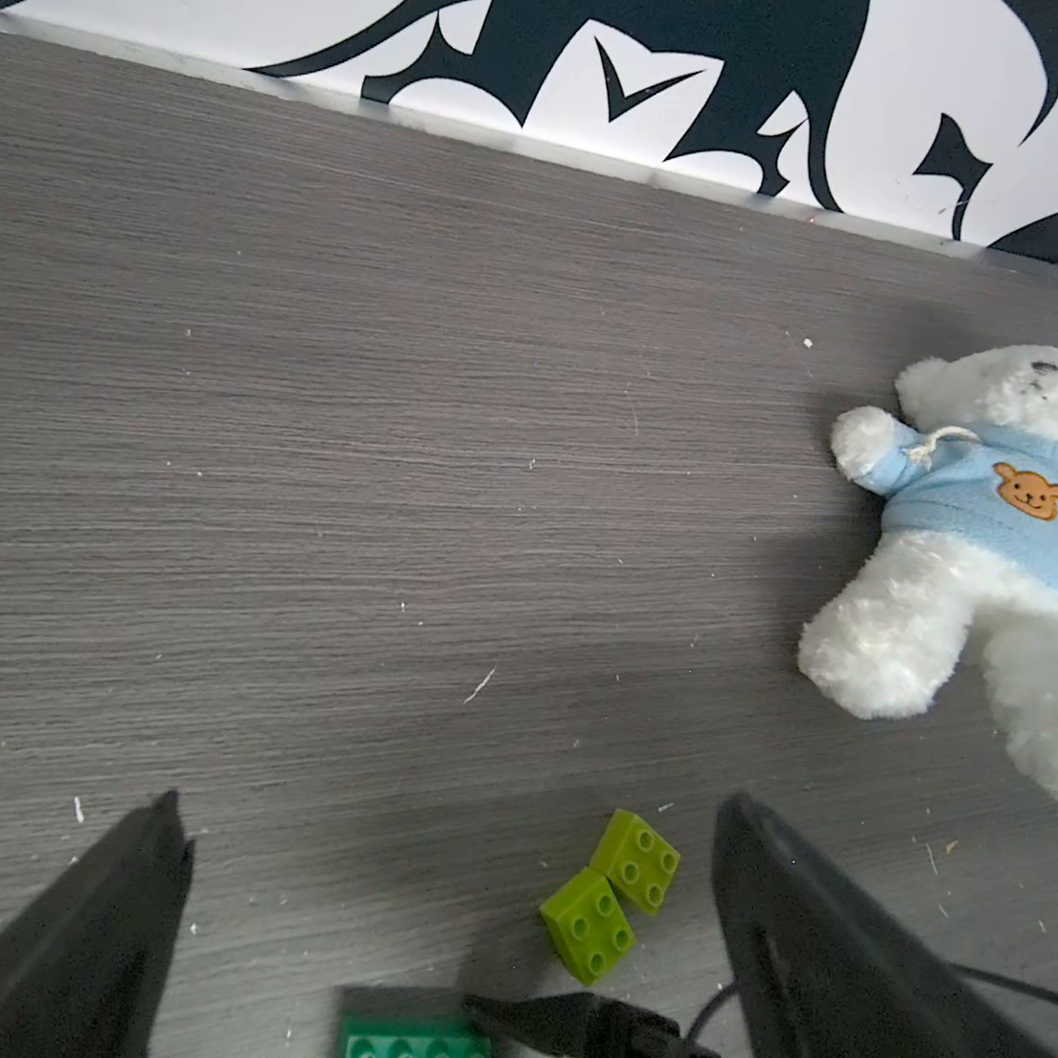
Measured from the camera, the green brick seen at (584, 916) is 29.9 cm away.
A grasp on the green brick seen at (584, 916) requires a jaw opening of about 3.5 cm.
